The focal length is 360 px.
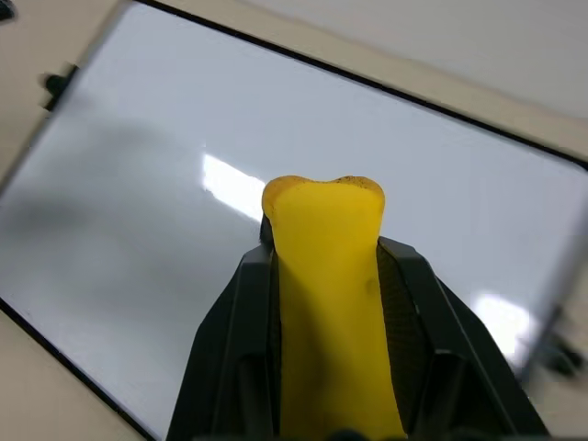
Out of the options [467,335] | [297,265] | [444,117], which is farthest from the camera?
[444,117]

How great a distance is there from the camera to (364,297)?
91 millimetres

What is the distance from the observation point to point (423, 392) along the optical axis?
6.6 centimetres

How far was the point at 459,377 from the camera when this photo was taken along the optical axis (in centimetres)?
6.2

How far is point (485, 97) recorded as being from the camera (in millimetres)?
185

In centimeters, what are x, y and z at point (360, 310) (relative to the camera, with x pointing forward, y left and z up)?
(9.0, -1.8, -2.2)

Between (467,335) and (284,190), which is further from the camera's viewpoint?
(284,190)

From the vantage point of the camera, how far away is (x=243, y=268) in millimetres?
82

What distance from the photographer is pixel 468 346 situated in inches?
2.48

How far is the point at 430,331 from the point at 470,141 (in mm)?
140

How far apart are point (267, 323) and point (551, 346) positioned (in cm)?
13.8

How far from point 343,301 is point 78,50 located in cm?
25.3

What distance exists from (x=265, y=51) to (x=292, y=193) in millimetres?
148

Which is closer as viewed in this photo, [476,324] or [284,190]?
[476,324]

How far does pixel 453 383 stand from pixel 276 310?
0.036m

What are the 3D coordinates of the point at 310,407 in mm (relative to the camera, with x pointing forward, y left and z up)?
(83, -5, -43)

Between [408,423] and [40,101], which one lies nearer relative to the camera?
[408,423]

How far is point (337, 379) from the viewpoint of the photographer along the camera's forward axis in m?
0.085

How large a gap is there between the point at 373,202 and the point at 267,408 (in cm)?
5.8

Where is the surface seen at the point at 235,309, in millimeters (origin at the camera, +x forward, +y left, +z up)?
(69, 10, -17)

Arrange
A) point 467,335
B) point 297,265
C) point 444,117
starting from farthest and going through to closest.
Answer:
1. point 444,117
2. point 297,265
3. point 467,335

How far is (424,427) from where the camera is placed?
68 millimetres

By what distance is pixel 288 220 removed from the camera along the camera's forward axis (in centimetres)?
9.5
